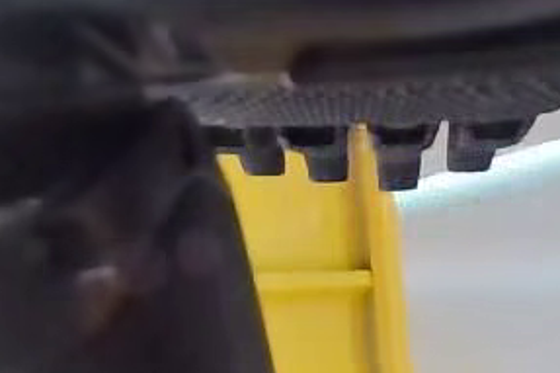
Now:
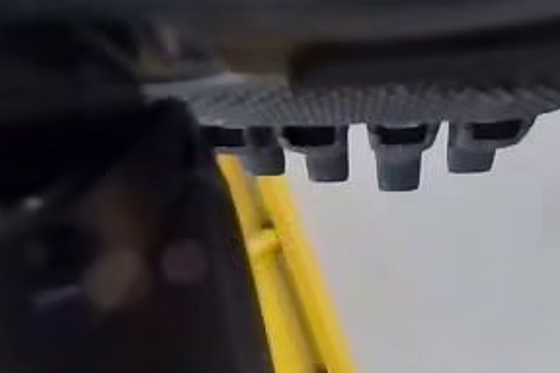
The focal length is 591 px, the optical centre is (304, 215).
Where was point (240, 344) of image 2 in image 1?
on the gripper
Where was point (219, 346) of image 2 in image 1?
on the gripper
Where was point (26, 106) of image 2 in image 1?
on the gripper
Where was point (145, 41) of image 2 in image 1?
on the gripper
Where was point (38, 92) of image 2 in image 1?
on the gripper
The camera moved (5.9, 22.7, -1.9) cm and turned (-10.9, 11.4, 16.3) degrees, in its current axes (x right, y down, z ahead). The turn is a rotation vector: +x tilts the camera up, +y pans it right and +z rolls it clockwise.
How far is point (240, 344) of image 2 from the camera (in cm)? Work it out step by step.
Same point in image 1: it moves with the camera, so can't triangulate
Depth ≈ 6.6 cm
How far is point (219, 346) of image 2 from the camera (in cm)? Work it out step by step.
Same point in image 1: it moves with the camera, so can't triangulate
Depth ≈ 6.3 cm
